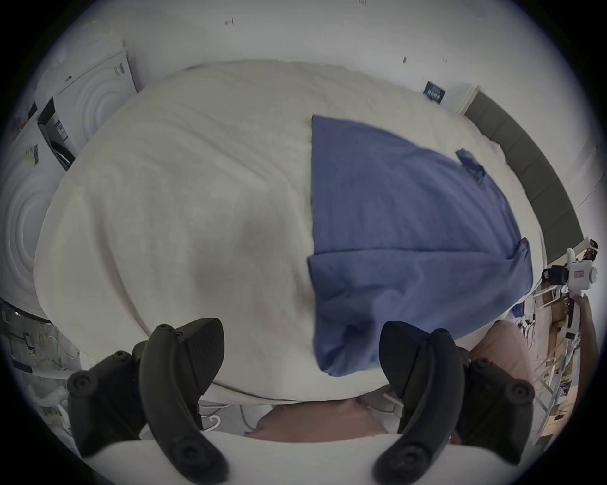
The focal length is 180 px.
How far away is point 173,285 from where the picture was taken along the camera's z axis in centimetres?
14.8

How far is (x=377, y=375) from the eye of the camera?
161 millimetres

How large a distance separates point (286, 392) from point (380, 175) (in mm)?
309

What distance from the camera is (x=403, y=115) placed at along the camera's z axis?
0.38 meters

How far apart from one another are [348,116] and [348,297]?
13.77 inches

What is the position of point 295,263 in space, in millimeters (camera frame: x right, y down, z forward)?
(-9, 21, 177)

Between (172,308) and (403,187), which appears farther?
(403,187)

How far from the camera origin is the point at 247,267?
16.9 cm

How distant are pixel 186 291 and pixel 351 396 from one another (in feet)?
0.71

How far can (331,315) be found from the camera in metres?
0.16

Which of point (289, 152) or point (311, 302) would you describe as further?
point (289, 152)

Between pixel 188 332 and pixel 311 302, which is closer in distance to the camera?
pixel 188 332

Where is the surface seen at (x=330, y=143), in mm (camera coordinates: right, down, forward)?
(42, -158, 253)

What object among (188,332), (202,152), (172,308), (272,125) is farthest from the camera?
(272,125)

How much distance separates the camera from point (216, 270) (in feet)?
0.53

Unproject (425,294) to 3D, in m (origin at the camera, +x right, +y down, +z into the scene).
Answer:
(0.151, 0.064, 0.183)

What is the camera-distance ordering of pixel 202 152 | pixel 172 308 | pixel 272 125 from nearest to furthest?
pixel 172 308
pixel 202 152
pixel 272 125

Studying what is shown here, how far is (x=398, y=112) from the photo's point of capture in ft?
1.25

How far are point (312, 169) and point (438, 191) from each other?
0.24 meters

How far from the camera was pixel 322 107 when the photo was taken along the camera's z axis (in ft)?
1.01

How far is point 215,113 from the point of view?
0.872 ft

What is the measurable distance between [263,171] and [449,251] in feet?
0.94

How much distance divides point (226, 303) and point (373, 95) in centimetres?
65.3
